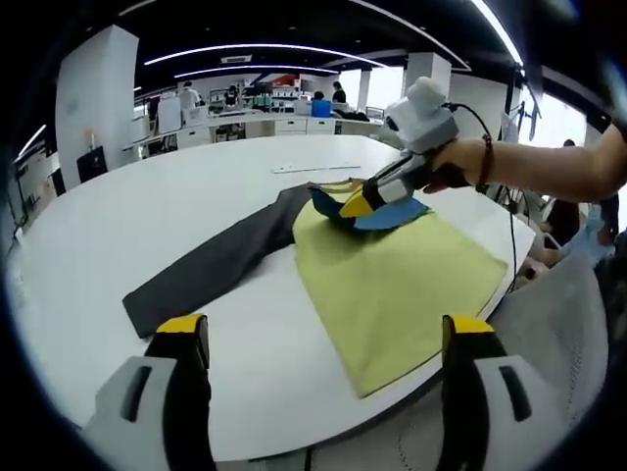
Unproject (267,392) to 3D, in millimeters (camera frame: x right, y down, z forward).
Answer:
(-50, 146, 142)

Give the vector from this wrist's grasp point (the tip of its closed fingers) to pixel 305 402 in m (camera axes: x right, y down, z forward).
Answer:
(-0.013, 0.102, 0.014)

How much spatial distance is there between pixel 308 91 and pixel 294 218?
5.973 m

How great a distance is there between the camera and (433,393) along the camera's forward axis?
0.140m

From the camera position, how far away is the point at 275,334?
0.195 meters

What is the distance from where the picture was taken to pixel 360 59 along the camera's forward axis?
465.1 cm

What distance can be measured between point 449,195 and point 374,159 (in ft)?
1.133

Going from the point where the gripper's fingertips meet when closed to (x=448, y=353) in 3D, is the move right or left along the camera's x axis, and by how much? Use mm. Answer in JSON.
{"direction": "right", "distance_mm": 61}

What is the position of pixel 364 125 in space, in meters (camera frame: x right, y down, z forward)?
(0.653, -1.645, 2.860)

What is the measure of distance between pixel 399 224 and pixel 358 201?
6.71 inches

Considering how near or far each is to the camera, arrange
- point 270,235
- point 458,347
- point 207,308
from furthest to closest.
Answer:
point 270,235 > point 207,308 > point 458,347

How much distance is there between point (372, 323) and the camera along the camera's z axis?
21.5 cm

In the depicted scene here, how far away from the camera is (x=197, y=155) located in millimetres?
733

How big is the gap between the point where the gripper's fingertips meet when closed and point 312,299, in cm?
11.8

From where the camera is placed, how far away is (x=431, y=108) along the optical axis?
6.39 inches

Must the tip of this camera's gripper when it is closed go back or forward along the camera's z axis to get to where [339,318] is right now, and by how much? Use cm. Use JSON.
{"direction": "forward", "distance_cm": 9.5}

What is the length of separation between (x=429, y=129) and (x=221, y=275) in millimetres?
303

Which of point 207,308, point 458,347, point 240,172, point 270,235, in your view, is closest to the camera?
point 458,347

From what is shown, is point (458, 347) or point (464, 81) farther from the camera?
point (464, 81)

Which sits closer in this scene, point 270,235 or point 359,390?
point 359,390

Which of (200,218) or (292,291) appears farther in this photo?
(200,218)

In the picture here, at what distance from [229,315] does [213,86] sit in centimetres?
742.1

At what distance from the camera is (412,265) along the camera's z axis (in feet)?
0.972

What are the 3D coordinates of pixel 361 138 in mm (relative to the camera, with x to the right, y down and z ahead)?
(241, -570, 1169)

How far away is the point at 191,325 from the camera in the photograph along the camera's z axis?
79 millimetres

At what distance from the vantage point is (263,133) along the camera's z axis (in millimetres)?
2771

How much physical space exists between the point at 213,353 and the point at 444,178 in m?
0.323
